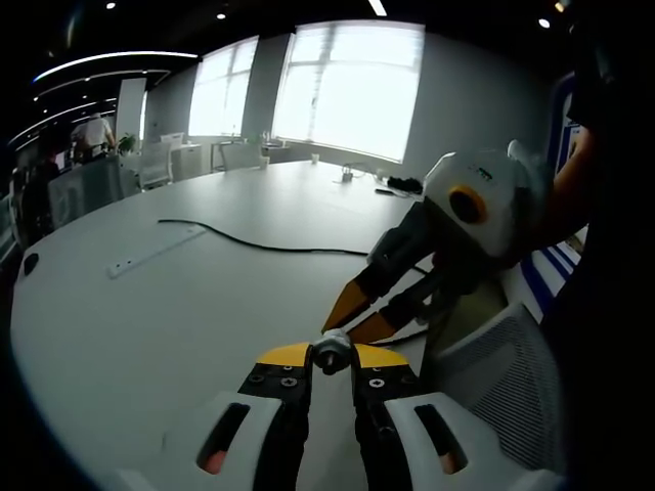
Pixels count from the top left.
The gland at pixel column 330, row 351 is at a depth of 111 mm.
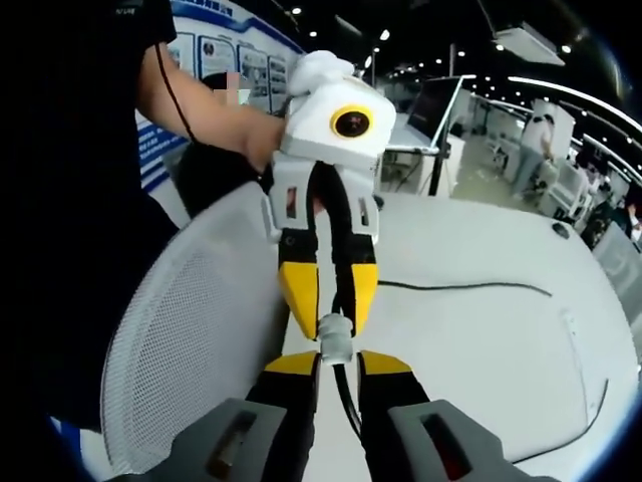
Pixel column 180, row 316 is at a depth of 192 mm.
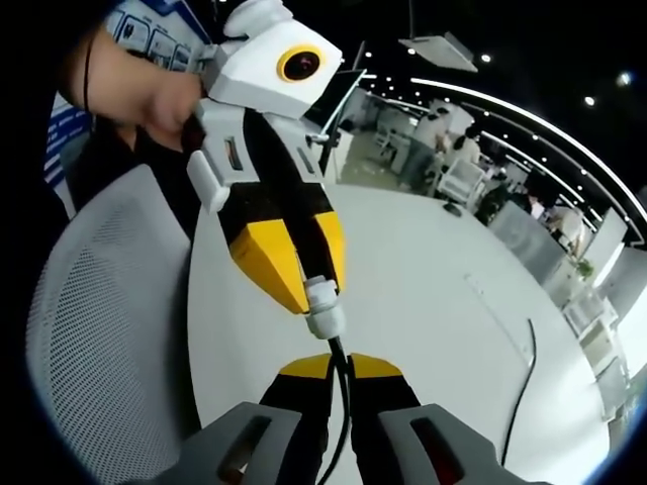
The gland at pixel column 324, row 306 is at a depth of 103 mm.
